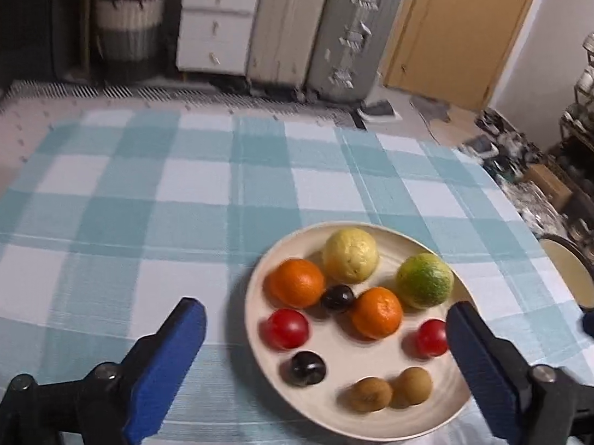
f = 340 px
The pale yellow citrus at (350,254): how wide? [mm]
The pale yellow citrus at (350,254): about 52 mm.
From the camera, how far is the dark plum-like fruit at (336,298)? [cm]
It's about 26.7 cm away.
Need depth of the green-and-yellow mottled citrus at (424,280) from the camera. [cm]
It's 28.5 cm away.
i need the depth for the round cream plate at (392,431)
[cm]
That's 20.3 cm.
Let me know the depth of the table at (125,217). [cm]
Close to 30.4 cm.
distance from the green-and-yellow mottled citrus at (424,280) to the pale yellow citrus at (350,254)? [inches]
approx 2.8 in
